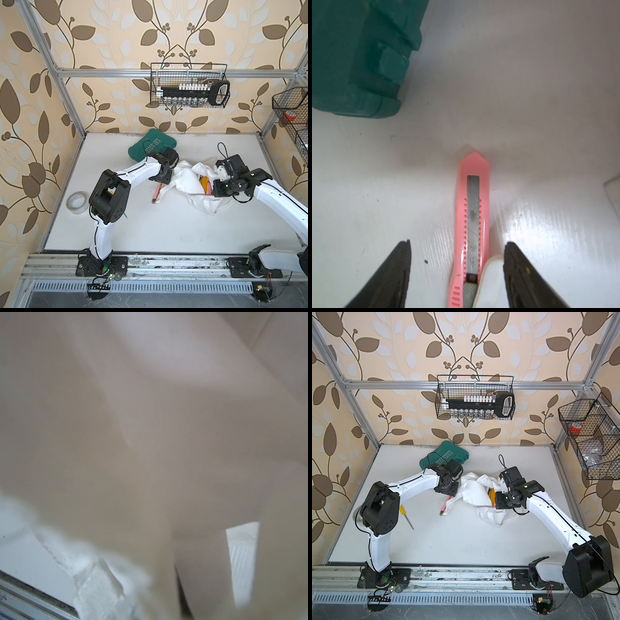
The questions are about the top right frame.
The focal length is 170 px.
> fingertips to the art knife located at (474, 214), forward component along the gripper's axis only in centimeters? A rough figure will do.
4cm
> Can you confirm the jaws are lined up with the art knife located at (474, 214) to within 5cm?
yes
